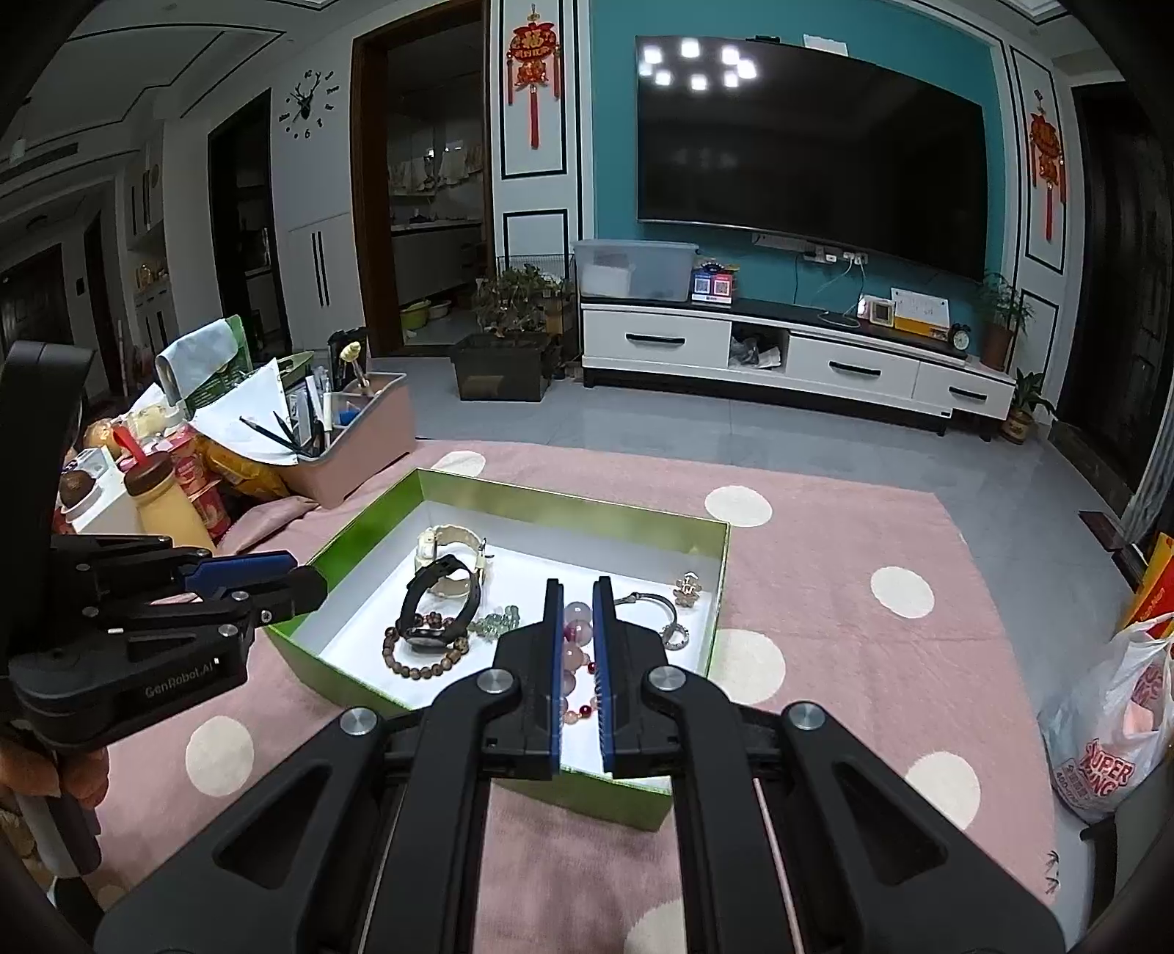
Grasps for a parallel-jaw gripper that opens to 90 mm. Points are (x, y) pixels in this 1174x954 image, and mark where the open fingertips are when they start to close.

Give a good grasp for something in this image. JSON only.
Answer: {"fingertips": [[400, 601], [471, 641]]}

